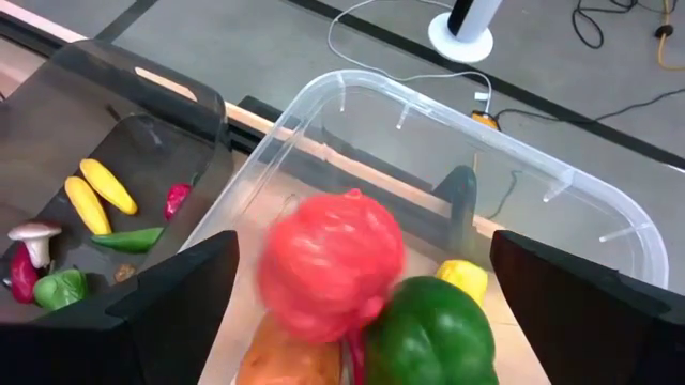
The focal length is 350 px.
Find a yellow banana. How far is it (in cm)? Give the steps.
Pixel: (105, 185)
Edges: (82, 160), (135, 213)
Span in the image = √((135 − 82)² + (213 − 160)²) = 75 px
Physical span ≈ 6.4 cm
Depth = focal length × physical span ÷ span in the image = 350 × 6.4 ÷ 75 = 29.9 cm
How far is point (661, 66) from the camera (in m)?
1.608
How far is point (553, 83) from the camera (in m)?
1.513
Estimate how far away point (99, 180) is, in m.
0.285
